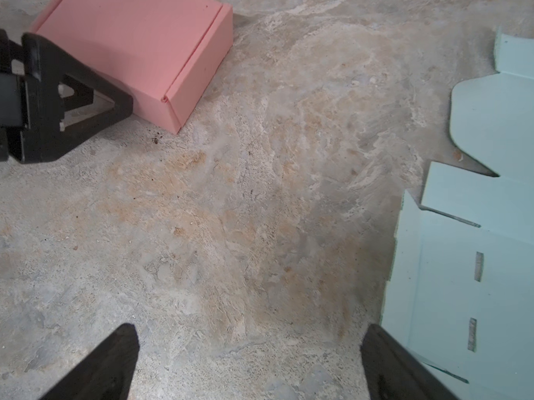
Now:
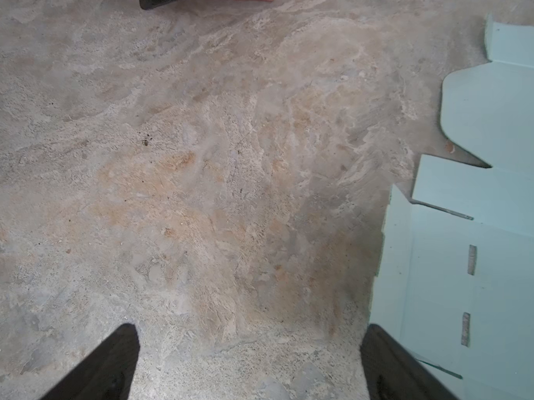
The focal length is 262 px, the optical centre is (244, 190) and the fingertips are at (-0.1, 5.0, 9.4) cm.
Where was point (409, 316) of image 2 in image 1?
[418, 321]
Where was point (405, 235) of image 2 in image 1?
[414, 240]
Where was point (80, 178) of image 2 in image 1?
[88, 174]
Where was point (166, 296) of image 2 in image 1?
[175, 295]
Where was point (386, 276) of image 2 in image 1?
[398, 281]
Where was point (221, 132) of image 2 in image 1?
[232, 132]
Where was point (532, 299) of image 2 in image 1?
out of view
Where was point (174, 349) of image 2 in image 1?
[183, 349]
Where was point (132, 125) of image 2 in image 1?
[142, 123]
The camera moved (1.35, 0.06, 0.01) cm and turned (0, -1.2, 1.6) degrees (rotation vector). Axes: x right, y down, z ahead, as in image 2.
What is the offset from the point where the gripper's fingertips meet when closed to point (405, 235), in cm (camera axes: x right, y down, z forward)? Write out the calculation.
Same point in image 1: (414, 240)
Lens distortion: small
Corrected for the turn = (414, 240) rotated by (0, 1.2, -1.6) degrees = (423, 236)
Parallax in x = 423 - 405 = 18 px
Pixels from centre = 423 - 244 = 179 px
Depth = (focal length · move right - pixels from centre · move ahead) / parallax = (262 · 1.35 - 179 · 0.01) / 18 = (353.7 - 1.79) / 18 = 351.91 / 18 = 19.6 cm
Right of the camera ≈ 12.1 cm
Down from the camera ≈ 3.1 cm
From the fingertips = (right, down, depth) - fingertips = (12.1, 3.1, 19.6) - (-0.1, 5.0, 9.4) = (12.2, -1.9, 10.2) cm
If I closed now, would that point be between the fingertips? no
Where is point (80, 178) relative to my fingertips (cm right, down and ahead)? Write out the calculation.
Same point in image 1: (88, 174)
Lens distortion: small
Corrected for the turn = (88, 174) rotated by (0, 1.2, -1.6) degrees = (95, 178)
Parallax in x = 95 - 80 = 15 px
Pixels from centre = 95 - 244 = -149 px
Depth = (focal length · move right - pixels from centre · move ahead) / parallax = (262 · 1.35 - (-149) · 0.01) / 15 = (353.7 - (-1.49)) / 15 = 355.19 / 15 = 23.7 cm
Right of the camera = (x - centre x) · depth / focal length = (80 - 244) · 23.7 / 262 = -14.8 cm
Down from the camera = (y - centre y) · depth / focal length = (178 - 190) · 23.7 / 262 = -1.1 cm
From the fingertips = (right, down, depth) - fingertips = (-14.8, -1.1, 23.7) - (-0.1, 5.0, 9.4) = (-14.7, -6.1, 14.3) cm
If I closed now, would that point be between the fingertips? no
